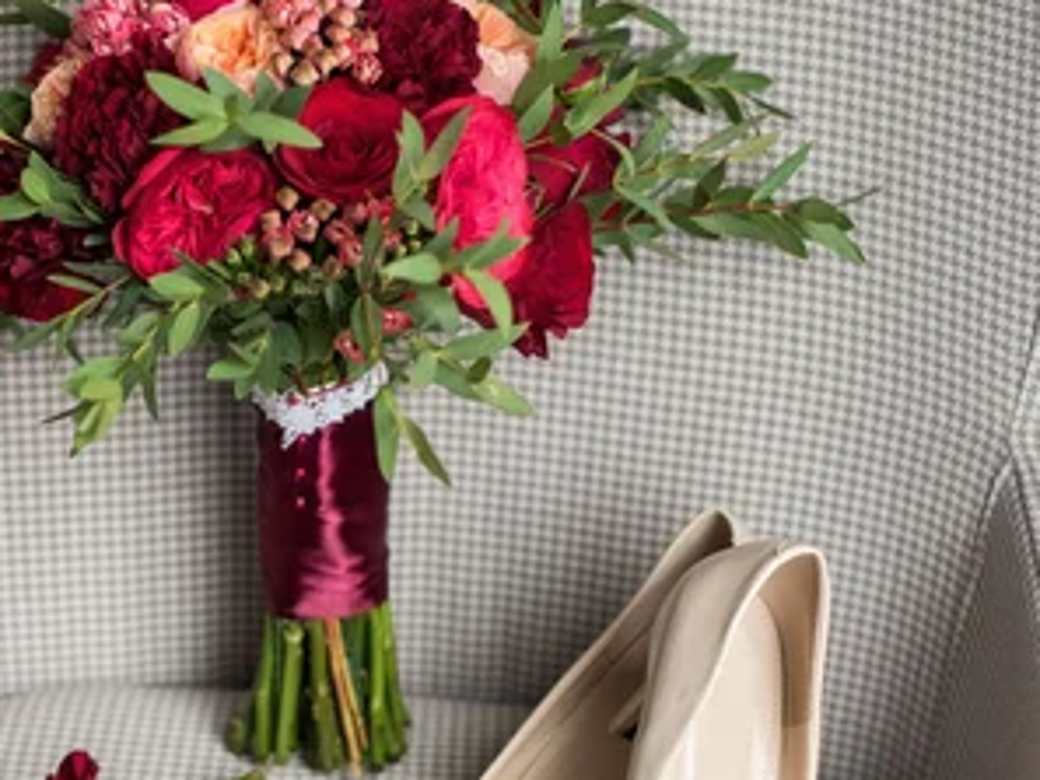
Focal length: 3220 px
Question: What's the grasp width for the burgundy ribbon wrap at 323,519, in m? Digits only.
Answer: 0.046

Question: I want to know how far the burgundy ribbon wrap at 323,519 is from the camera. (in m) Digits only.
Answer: 1.131

